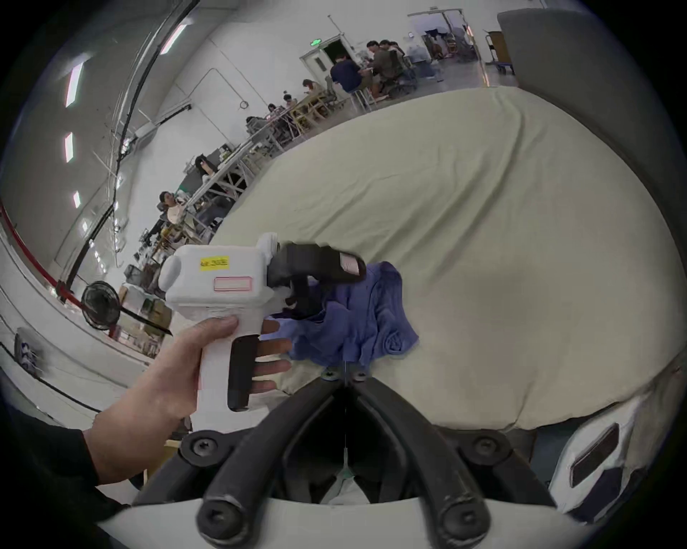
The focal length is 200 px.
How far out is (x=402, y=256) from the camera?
36.7 centimetres

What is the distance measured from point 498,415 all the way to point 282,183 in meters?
1.13

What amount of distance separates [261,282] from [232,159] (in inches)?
58.80

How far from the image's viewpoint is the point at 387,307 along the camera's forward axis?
306 millimetres

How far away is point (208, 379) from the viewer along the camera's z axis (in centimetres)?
15.8

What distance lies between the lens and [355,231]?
46.4 centimetres

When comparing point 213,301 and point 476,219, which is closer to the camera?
point 213,301

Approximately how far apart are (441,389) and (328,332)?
18.0cm

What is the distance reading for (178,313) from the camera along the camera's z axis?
86.0 centimetres

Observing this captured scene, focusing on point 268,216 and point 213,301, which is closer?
point 213,301

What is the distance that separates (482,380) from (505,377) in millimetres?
34

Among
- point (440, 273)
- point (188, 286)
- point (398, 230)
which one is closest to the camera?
point (188, 286)

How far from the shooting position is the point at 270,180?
3.588 ft

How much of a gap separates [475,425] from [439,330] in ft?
0.49

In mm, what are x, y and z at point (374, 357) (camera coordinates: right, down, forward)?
(46, 125, 287)

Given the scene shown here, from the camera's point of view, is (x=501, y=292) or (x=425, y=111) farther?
(x=425, y=111)

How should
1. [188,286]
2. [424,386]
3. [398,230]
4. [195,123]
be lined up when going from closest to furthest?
[188,286], [424,386], [398,230], [195,123]

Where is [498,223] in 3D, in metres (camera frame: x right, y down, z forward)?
(0.284, -0.094, 0.294)

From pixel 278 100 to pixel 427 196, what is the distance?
7.84 meters

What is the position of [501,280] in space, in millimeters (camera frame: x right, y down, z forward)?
(243, 8, 252)

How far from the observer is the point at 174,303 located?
0.15 m

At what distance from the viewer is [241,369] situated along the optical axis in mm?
176

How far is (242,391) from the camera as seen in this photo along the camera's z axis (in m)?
0.17
